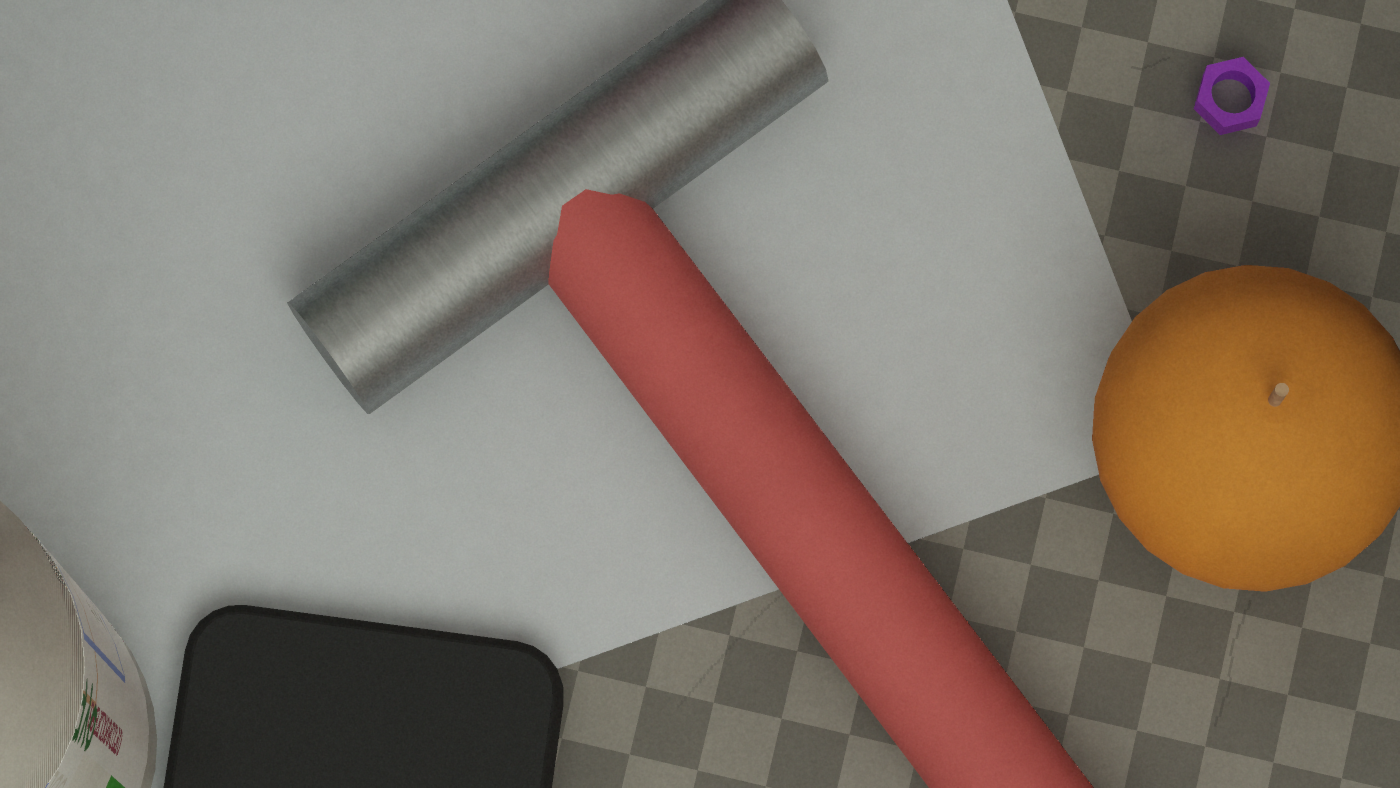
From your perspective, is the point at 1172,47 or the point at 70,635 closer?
the point at 70,635

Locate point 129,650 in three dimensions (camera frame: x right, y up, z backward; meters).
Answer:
(-0.109, -0.049, -0.889)

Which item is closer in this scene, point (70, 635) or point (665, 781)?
point (70, 635)

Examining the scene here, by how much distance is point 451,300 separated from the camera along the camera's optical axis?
2.897 feet

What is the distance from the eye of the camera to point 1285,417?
33.34 inches

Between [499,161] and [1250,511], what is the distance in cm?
15.9

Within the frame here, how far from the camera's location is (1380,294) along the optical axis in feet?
2.984

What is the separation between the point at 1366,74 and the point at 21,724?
31.4cm

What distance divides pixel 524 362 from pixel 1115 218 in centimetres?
11.9

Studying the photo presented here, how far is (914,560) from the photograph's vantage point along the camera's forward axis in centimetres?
87.9

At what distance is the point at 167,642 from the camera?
89.5 centimetres

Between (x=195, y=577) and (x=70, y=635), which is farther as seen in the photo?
(x=195, y=577)

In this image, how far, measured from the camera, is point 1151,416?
2.803 ft

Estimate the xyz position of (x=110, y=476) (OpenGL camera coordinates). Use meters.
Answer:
(-0.114, -0.016, -0.901)

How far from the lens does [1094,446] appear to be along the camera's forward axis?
876mm

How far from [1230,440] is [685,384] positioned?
0.345ft

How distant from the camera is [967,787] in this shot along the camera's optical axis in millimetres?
867
